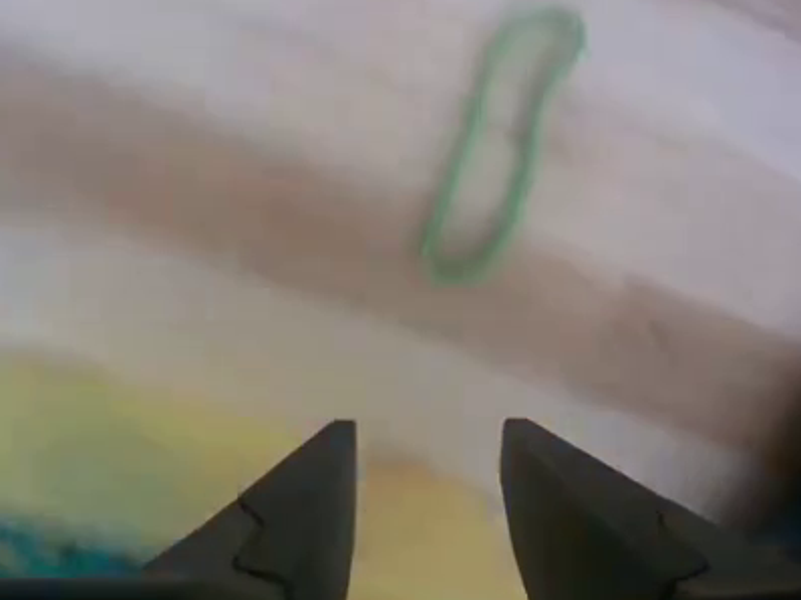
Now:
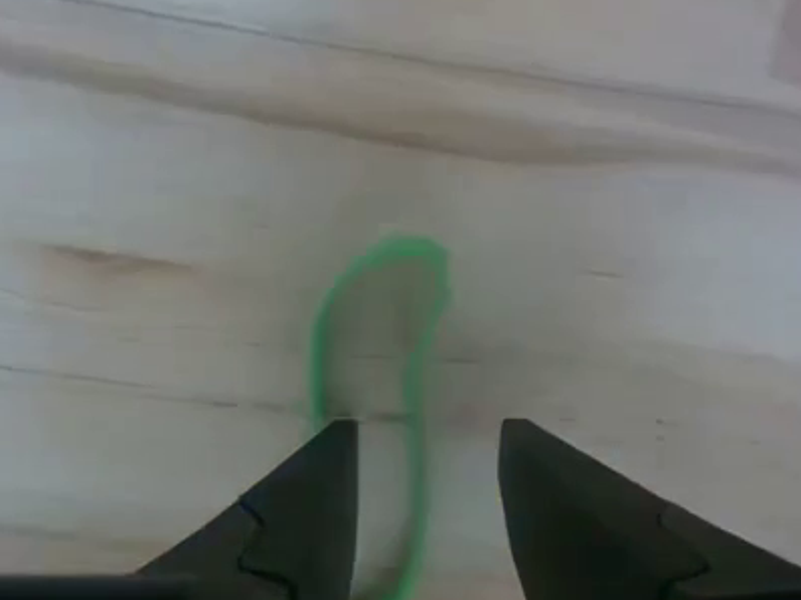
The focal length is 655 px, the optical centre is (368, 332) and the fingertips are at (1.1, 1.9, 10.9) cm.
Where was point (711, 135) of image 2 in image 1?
out of view
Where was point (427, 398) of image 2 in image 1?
[541, 127]
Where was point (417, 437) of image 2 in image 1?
[526, 151]
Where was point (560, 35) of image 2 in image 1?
out of view
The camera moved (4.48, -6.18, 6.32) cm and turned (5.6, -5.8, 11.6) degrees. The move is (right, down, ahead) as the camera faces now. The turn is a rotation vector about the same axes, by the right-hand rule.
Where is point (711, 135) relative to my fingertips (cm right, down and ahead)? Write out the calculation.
Match in image 1: out of view, so can't triangulate
Estimated depth ≈ 10.7 cm
Right of the camera = (x − centre x) × depth ÷ focal length = (711 − 368) × 10.7 ÷ 655 = 5.6 cm
Down from the camera = (y − centre y) × depth ÷ focal length = (135 − 332) × 10.7 ÷ 655 = -3.2 cm
Offset = (right, down, depth) − fingertips = (5.6, -3.2, 10.7) − (1.1, 1.9, 10.9) = (4.5, -5.1, -0.2) cm
Would closing now pinch that exact spot? no
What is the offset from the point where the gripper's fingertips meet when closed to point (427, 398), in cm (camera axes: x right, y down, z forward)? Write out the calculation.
Match in image 1: (541, 127)
Lens distortion: small
Corrected for the turn = (541, 127) rotated by (-5.6, 5.8, -11.6) degrees = (569, 153)
Parallax in y = 153 − 398 = -245 px
Pixels from centre = 153 − 332 = -179 px
Depth = (focal length × move down − pixels from centre × move ahead) ÷ parallax = (655 × (-6.18) − (-179) × 6.32) ÷ (-245) = (-4047.9 − (-1131.28)) ÷ (-245) = -2916.62 ÷ (-245) = 11.9 cm
Right of the camera = (x − centre x) × depth ÷ focal length = (427 − 368) × 11.9 ÷ 655 = 1.1 cm
Down from the camera = (y − centre y) × depth ÷ focal length = (398 − 332) × 11.9 ÷ 655 = 1.2 cm
Offset = (right, down, depth) − fingertips = (1.1, 1.2, 11.9) − (1.1, 1.9, 10.9) = (0.0, -0.7, 1.0) cm
Would closing now pinch that exact spot? maybe
